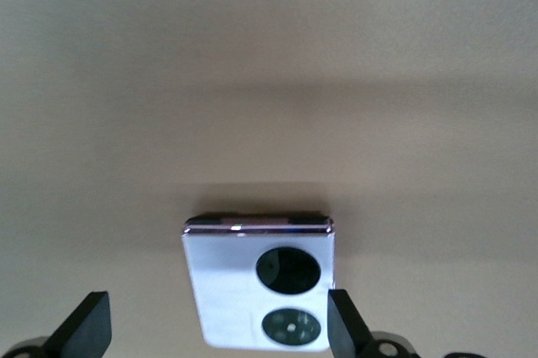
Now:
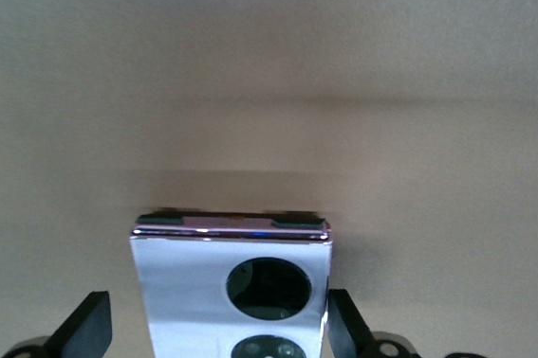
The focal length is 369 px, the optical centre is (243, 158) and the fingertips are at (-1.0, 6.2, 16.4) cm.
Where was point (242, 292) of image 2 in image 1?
[268, 274]
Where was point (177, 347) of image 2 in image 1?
[219, 319]
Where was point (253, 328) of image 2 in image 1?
[278, 302]
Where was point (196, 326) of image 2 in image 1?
[234, 302]
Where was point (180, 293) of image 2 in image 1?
[221, 276]
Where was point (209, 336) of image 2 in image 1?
[243, 310]
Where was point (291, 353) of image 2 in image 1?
[308, 322]
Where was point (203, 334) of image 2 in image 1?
[239, 309]
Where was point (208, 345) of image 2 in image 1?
[243, 317]
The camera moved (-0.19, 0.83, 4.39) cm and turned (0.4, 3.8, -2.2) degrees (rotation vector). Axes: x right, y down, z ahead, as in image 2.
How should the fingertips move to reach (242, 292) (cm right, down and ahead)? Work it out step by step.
Same point in image 1: (268, 274)
Lens distortion: small
Without the rotation = (268, 274) rotated by (-0.4, -3.8, 2.2) degrees = (239, 277)
Parallax in y = 277 - 292 = -15 px
Pixels from centre = 277 - 158 = 119 px
Depth = (focal length × move down - pixels from centre × move ahead) / parallax = (369 × 0.83 - 119 × 4.39) / (-15) = (306.27 - 522.41) / (-15) = -216.14 / (-15) = 14.4 cm
Right of the camera = (x - centre x) × depth / focal length = (242 - 243) × 14.4 / 369 = 0.0 cm
Down from the camera = (y - centre y) × depth / focal length = (292 - 158) × 14.4 / 369 = 5.2 cm
Offset = (right, down, depth) - fingertips = (0.0, 5.2, 14.4) - (-1.0, 6.2, 16.4) = (1.0, -1.0, -2.0) cm
Between the fingers? maybe
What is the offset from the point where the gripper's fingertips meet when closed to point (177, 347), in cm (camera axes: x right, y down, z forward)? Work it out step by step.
Same point in image 1: (219, 319)
Lens distortion: small
Without the rotation = (219, 319) rotated by (-0.4, -3.8, 2.2) degrees = (188, 322)
Parallax in y = 322 - 347 = -25 px
Pixels from centre = 322 - 158 = 164 px
Depth = (focal length × move down - pixels from centre × move ahead) / parallax = (369 × 0.83 - 164 × 4.39) / (-25) = (306.27 - 719.96) / (-25) = -413.69 / (-25) = 16.5 cm
Right of the camera = (x - centre x) × depth / focal length = (177 - 243) × 16.5 / 369 = -3.0 cm
Down from the camera = (y - centre y) × depth / focal length = (347 - 158) × 16.5 / 369 = 8.5 cm
Offset = (right, down, depth) - fingertips = (-3.0, 8.5, 16.5) - (-1.0, 6.2, 16.4) = (-2.0, 2.3, 0.1) cm
Between the fingers? no
